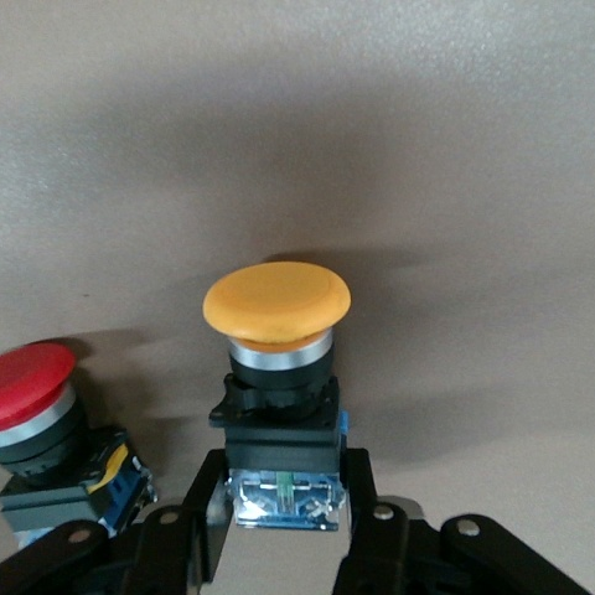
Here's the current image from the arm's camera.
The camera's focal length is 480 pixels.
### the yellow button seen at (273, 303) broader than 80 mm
no

